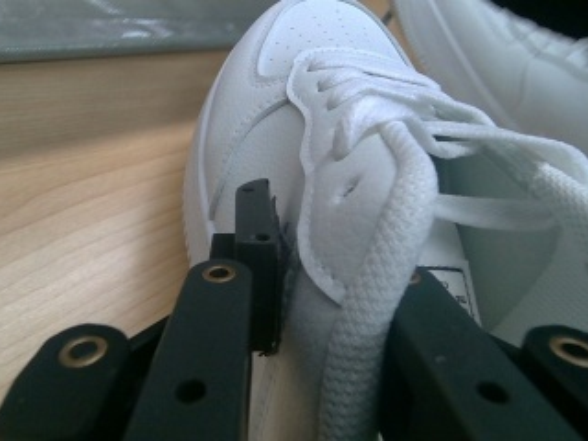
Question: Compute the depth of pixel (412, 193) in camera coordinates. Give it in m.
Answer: Along the camera's viewing axis, pixel (412, 193) is 0.077 metres out.

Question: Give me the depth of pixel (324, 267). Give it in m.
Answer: The distance between the camera and pixel (324, 267) comes out to 0.080 metres.

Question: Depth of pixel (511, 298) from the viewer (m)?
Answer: The depth of pixel (511, 298) is 0.124 metres.

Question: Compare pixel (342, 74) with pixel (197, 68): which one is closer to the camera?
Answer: Pixel (342, 74) and pixel (197, 68) differ in depth, and the closer of them is pixel (342, 74).

